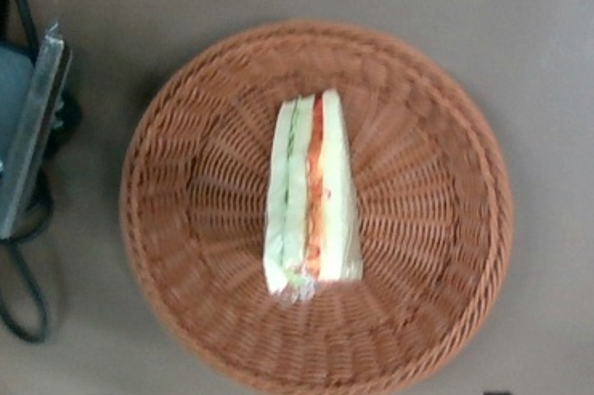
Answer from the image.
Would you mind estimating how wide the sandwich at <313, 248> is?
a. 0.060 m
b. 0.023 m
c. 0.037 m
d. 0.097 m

a

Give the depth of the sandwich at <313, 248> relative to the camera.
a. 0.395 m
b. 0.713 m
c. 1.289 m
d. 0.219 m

a

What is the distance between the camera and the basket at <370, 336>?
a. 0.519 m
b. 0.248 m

a

